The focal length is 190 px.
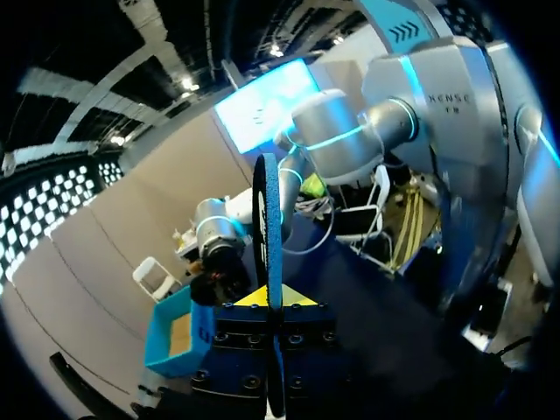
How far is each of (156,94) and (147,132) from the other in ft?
5.055

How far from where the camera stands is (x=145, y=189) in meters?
2.087

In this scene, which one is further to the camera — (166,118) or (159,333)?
(166,118)

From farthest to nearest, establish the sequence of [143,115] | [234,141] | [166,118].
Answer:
[166,118] > [143,115] > [234,141]

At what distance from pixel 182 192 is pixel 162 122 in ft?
16.108

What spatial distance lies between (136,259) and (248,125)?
2200mm

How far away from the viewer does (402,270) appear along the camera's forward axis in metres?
0.873

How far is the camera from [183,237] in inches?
76.96

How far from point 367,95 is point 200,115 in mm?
2047

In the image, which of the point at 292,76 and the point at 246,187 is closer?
the point at 292,76

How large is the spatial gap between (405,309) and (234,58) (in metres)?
6.824

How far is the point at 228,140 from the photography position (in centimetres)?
203.4

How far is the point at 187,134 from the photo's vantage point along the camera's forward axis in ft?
6.295

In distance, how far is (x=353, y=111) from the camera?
28.2 centimetres

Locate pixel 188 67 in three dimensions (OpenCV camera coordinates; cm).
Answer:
(-263.6, -429.8, 365.8)

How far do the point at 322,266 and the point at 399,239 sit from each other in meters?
1.215

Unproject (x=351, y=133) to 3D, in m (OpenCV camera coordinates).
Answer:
(0.127, -0.141, 0.283)

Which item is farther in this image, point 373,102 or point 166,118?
point 166,118

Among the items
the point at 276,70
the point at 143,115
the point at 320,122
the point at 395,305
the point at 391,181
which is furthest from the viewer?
the point at 143,115

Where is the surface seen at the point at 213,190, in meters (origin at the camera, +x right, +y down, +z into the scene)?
(-0.824, -0.308, 2.254)

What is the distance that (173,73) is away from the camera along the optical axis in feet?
11.383

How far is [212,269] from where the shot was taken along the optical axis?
0.342m

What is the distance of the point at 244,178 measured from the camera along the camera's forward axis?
224.9cm
